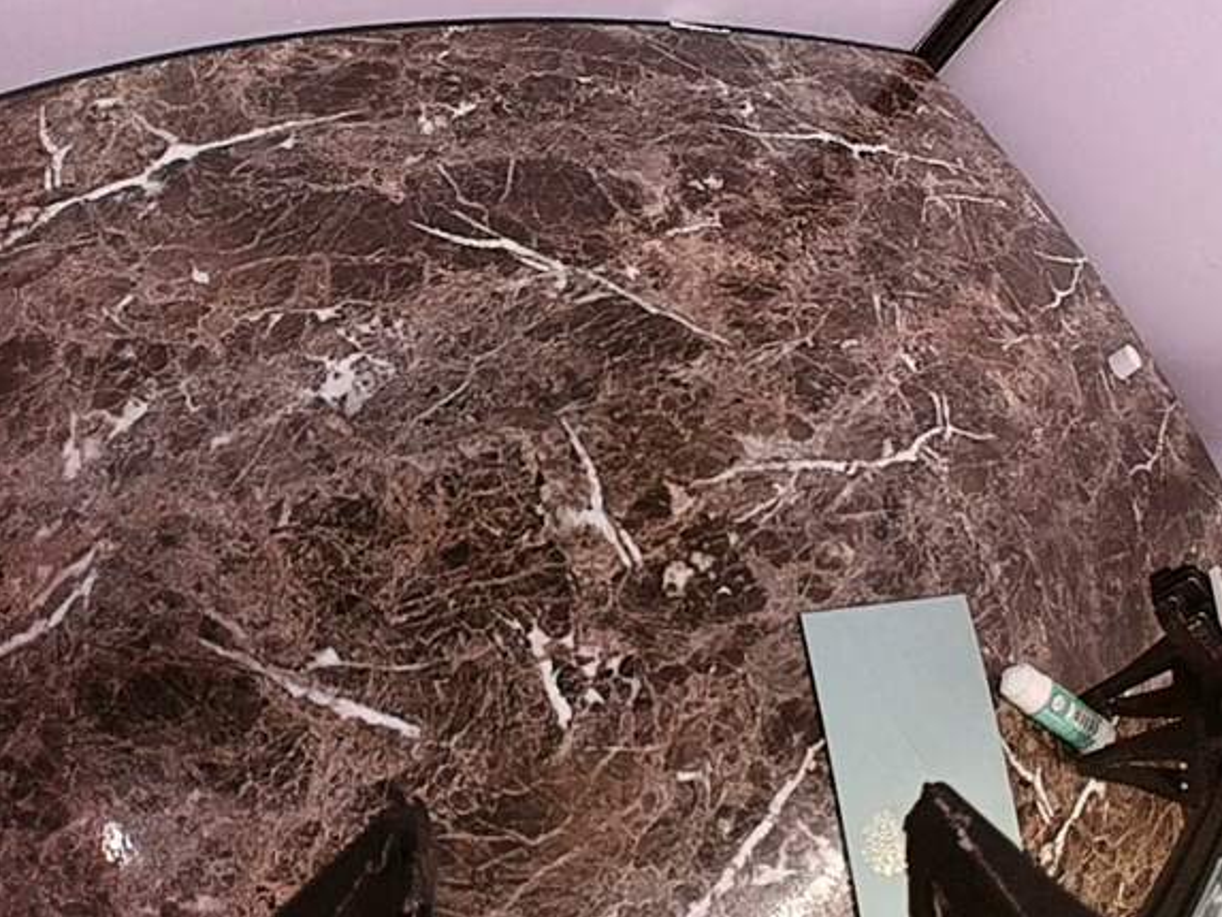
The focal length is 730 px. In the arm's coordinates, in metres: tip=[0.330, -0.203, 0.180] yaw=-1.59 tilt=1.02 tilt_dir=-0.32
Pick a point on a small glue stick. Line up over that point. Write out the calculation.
Small glue stick: at (1028, 687)
Going straight down, the gripper lands at: (471, 828)
Offset right in the picture ≈ 0.271 m
Offset up in the picture ≈ 0.056 m
Picture right, in the arm's axes = (cos(yaw), sin(yaw)) = (cos(-1.59), sin(-1.59)) = (-0.019, -1.000)
Picture up, in the arm's axes = (-sin(yaw), cos(yaw)) = (1.000, -0.019)
Move = offset right × picture right + offset up × picture up = 0.271 × (-0.019, -1.000) + 0.056 × (1.000, -0.019) = (0.051, -0.272) m
Target = tip + move = (0.330, -0.203) + (0.051, -0.272) = (0.381, -0.475) m
Distance to move = √(0.051² + (-0.272)²) = 0.277 m
Lined up already (within 0.02 m)? 0.277 ≥ 0.02, so no
